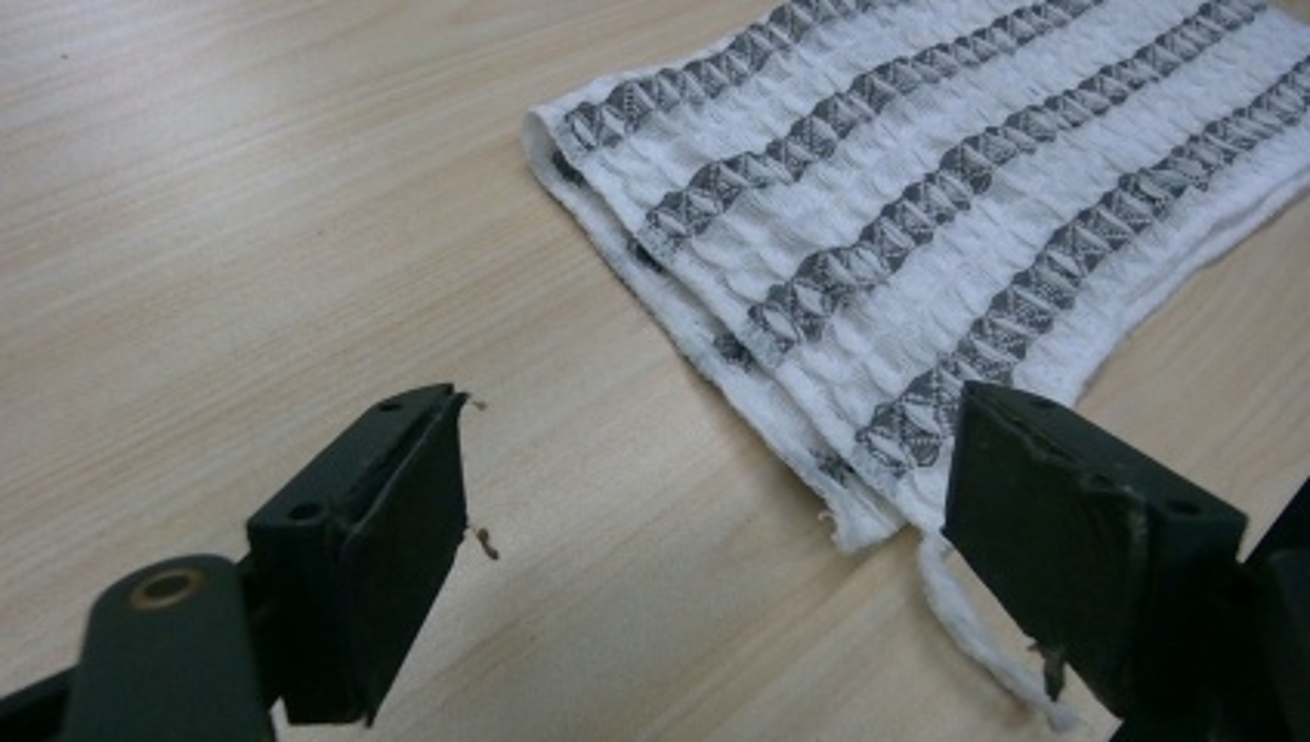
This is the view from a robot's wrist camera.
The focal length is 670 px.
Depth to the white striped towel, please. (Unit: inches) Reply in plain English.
Measured from the camera, the white striped towel is 6.9 inches away.
